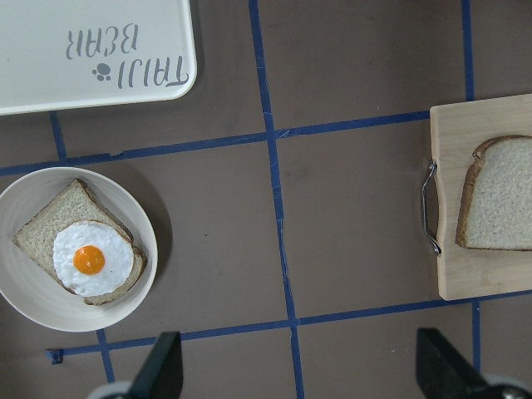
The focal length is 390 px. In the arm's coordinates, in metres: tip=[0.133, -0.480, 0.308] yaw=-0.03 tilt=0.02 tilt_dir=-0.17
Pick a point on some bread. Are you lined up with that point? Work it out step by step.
Bread: at (495, 205)
Where the gripper would land: (272, 217)
Error right in the image ≈ 0.260 m
Error up in the image ≈ 0.012 m
Image right, in the arm's axes = (cos(yaw), sin(yaw)) = (cos(-0.03), sin(-0.03)) = (1.000, -0.030)
Image up, in the arm's axes = (-sin(yaw), cos(yaw)) = (0.030, 1.000)
Move = error right × image right + error up × image up = 0.260 × (1.000, -0.030) + 0.012 × (0.030, 1.000) = (0.260, 0.004) m
Target = tip + move = (0.133, -0.480) + (0.260, 0.004) = (0.393, -0.476) m
Distance to move = √(0.260² + 0.004²) = 0.260 m
Lined up (within 0.02 m)? 0.260 ≥ 0.02, so no
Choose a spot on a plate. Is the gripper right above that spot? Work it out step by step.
Plate: at (28, 288)
Where the gripper would land: (272, 217)
Error right in the image ≈ -0.301 m
Error up in the image ≈ -0.081 m
Image right, in the arm's axes = (cos(yaw), sin(yaw)) = (cos(-0.03), sin(-0.03)) = (1.000, -0.030)
Image up, in the arm's axes = (-sin(yaw), cos(yaw)) = (0.030, 1.000)
Move = error right × image right + error up × image up = -0.301 × (1.000, -0.030) + (-0.081) × (0.030, 1.000) = (-0.303, -0.072) m
Target = tip + move = (0.133, -0.480) + (-0.303, -0.072) = (-0.170, -0.552) m
Distance to move = √((-0.303)² + (-0.072)²) = 0.311 m
Lined up (within 0.02 m)? 0.311 ≥ 0.02, so no
